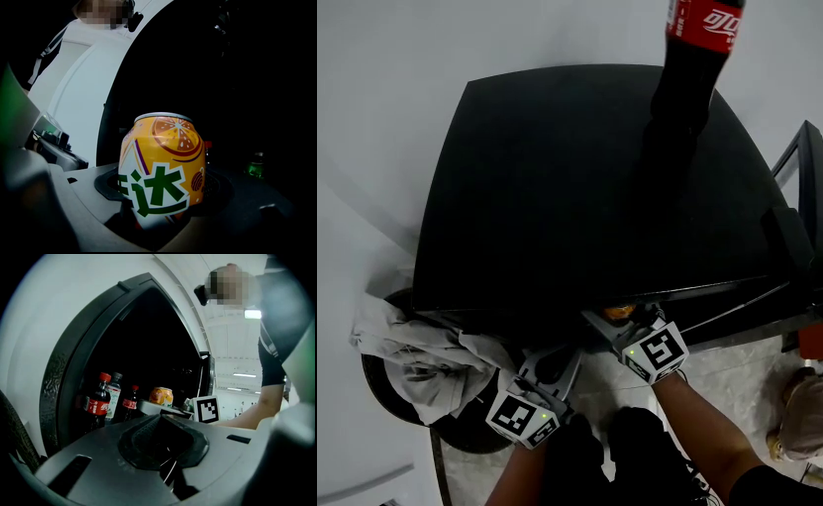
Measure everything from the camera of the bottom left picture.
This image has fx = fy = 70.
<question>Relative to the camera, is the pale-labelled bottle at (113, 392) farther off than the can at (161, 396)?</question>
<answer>yes</answer>
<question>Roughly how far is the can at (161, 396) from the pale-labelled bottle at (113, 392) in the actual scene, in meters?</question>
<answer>0.171 meters</answer>
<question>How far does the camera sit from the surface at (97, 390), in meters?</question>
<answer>0.133 meters</answer>
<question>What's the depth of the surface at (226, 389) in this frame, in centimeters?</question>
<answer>459.5 centimeters</answer>
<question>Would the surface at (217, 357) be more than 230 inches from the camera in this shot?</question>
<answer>no</answer>
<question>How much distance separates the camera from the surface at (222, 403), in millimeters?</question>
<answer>4396 millimeters</answer>
